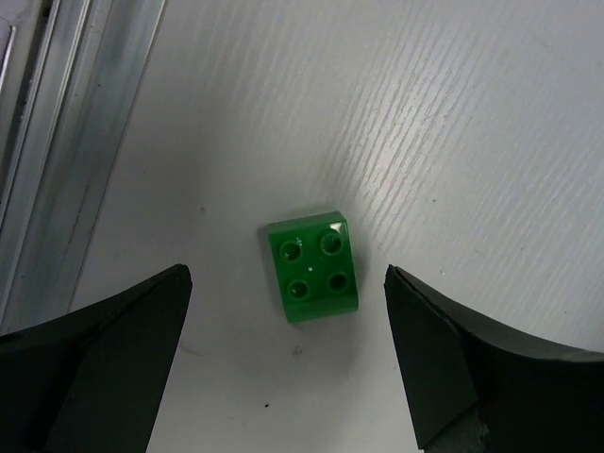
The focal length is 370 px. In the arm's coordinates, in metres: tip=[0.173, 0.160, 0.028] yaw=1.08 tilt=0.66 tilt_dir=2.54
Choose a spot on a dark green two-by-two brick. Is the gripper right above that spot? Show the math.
Dark green two-by-two brick: pixel (311, 250)
Going straight down, the gripper lands at: (286, 271)
Offset right in the image ≈ 0.010 m
Offset up in the image ≈ 0.009 m
Image right, in the arm's axes = (cos(yaw), sin(yaw)) = (cos(1.08), sin(1.08)) = (0.471, 0.882)
Image up, in the arm's axes = (-sin(yaw), cos(yaw)) = (-0.882, 0.471)
Move = offset right × image right + offset up × image up = 0.010 × (0.471, 0.882) + 0.009 × (-0.882, 0.471) = (-0.003, 0.013) m
Target = tip + move = (0.173, 0.160) + (-0.003, 0.013) = (0.170, 0.173) m
Distance to move = √((-0.003)² + 0.013²) = 0.013 m
Lined up (within 0.02 m)? 0.013 < 0.02, so yes
